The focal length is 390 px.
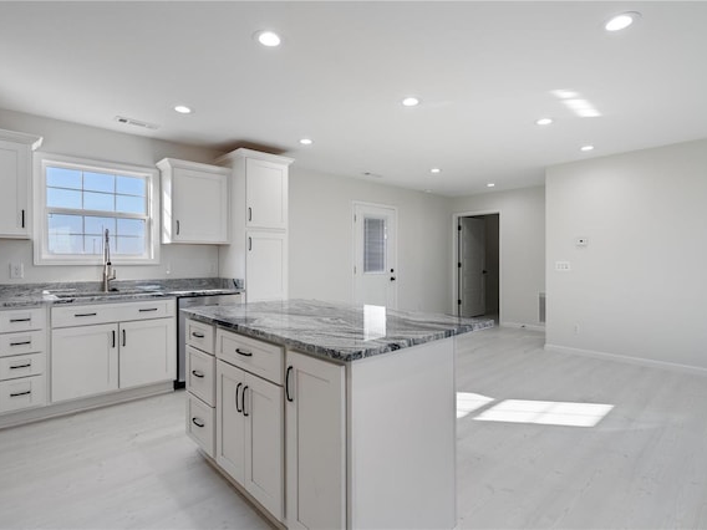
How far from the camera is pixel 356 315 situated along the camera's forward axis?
220 centimetres

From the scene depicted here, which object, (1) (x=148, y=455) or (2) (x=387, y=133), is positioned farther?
(2) (x=387, y=133)

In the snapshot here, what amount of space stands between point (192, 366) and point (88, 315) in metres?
1.46

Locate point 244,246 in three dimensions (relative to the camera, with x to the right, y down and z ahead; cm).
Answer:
(-115, -19, 420)

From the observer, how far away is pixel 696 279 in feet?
13.2

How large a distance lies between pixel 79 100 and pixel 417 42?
8.82 ft

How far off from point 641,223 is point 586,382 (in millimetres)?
2003

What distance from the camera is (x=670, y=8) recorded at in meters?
1.92

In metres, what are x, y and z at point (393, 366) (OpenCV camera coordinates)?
(0.16, 0.40, 1.55)

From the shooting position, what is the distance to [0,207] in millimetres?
3149

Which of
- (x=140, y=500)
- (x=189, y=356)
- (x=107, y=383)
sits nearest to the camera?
(x=140, y=500)

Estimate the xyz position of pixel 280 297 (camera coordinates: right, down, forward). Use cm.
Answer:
(-82, 38, 449)

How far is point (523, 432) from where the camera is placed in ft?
8.97

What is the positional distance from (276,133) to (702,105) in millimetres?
3714

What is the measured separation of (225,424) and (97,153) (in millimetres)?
3156

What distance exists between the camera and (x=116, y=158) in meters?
3.96

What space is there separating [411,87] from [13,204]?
128 inches

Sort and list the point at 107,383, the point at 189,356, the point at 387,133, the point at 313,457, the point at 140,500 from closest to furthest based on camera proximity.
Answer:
the point at 313,457 → the point at 140,500 → the point at 189,356 → the point at 107,383 → the point at 387,133

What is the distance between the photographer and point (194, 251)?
444cm

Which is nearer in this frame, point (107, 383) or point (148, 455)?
point (148, 455)

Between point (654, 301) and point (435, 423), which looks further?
point (654, 301)

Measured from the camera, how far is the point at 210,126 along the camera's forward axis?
12.4 feet

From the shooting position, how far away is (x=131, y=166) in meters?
4.04
